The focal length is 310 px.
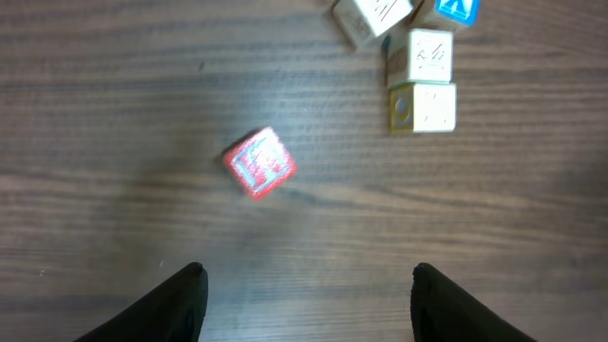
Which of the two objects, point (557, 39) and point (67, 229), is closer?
point (67, 229)

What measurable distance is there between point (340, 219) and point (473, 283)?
0.131 m

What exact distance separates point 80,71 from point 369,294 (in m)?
0.231

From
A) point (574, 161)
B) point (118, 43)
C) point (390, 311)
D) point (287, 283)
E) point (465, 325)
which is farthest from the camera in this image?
point (574, 161)

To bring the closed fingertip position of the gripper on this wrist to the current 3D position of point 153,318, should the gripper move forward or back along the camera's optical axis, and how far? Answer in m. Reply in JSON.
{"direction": "back", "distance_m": 0.031}

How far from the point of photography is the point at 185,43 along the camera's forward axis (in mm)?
180

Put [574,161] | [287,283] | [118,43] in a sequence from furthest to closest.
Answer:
1. [574,161]
2. [287,283]
3. [118,43]

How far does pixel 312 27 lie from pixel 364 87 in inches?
2.06

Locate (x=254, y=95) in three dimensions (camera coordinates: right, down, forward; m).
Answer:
(-0.032, -0.048, 0.192)

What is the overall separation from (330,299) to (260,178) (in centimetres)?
10.9

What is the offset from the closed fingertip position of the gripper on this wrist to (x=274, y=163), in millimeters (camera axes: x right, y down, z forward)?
(-16, -38, 73)

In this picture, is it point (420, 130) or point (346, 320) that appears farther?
point (346, 320)

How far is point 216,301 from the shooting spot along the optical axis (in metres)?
0.197

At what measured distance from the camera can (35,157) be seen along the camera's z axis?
165mm

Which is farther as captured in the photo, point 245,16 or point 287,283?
point 287,283

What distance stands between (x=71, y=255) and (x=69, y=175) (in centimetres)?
4.6

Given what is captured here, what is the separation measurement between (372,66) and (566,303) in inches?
11.03

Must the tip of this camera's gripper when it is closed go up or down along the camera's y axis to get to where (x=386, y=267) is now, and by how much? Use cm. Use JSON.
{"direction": "down", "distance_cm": 3.7}

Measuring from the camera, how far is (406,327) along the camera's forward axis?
0.236 m

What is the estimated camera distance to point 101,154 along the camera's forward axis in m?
0.173

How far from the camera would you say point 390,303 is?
23.1 centimetres

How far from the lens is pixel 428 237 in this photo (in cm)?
23.4

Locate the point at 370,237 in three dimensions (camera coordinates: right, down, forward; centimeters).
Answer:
(4.7, 4.7, 22.1)

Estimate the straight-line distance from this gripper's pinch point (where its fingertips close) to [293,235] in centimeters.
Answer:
11.2

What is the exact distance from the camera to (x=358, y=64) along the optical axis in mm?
208

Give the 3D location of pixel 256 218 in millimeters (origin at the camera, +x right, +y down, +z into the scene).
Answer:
(-31, 30, 199)

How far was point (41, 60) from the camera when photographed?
163 mm
